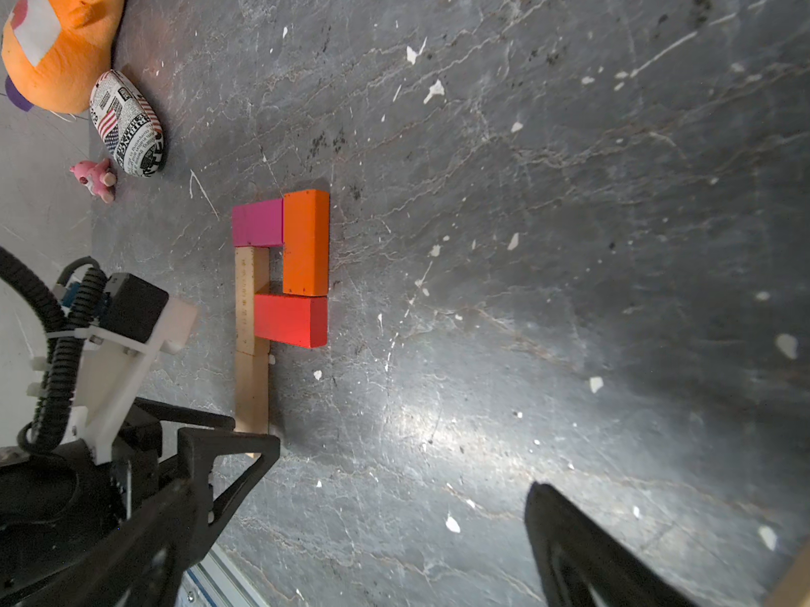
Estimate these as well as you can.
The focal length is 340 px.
Please report the left/right offset of the orange brick at (x=304, y=205) from the gripper. Reply in plain English.
3.9 centimeters to the left or so.

Find: distance between gripper tips and the red rectangular wooden brick at (x=290, y=317). Reply in plain English.
14.2 centimeters.

Is the magenta brick at (x=257, y=220) sitting left or right of the fingertips? Reply in plain English.
Left.

tell me up or down in the wrist image to point at the orange brick at (x=304, y=205)
Reply in plain English.
Needs to go up.

